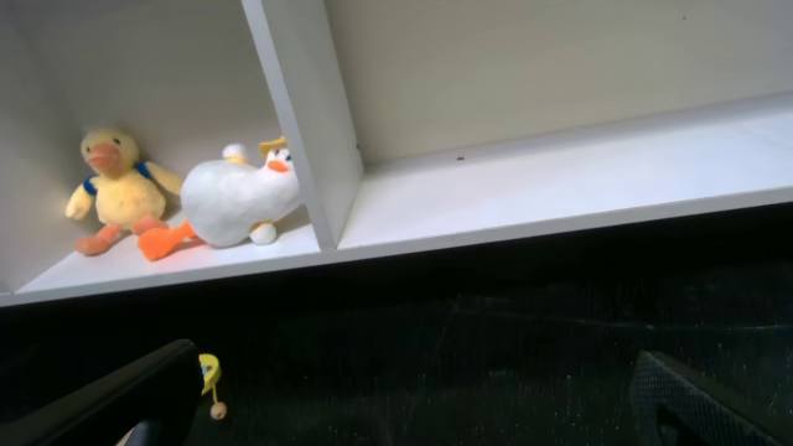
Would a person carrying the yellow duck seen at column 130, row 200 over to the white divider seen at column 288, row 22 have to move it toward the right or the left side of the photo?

right

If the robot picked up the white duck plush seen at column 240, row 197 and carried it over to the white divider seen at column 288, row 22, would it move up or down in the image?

up

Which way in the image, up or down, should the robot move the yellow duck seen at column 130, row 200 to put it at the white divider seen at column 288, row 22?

up

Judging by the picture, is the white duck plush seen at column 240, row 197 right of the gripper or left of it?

left

